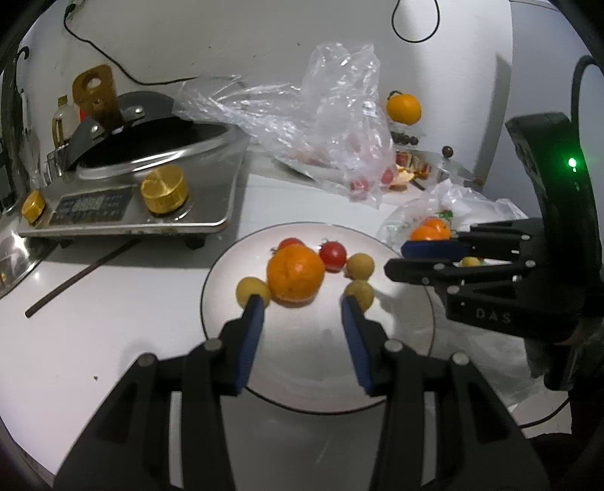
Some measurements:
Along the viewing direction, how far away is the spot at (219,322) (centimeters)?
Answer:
14cm
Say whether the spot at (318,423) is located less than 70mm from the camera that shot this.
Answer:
no
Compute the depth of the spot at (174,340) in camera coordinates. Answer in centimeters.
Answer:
15cm
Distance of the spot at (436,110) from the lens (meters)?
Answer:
0.60m
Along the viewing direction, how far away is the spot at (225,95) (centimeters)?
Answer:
35cm
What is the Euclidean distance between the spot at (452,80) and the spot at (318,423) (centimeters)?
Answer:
96cm
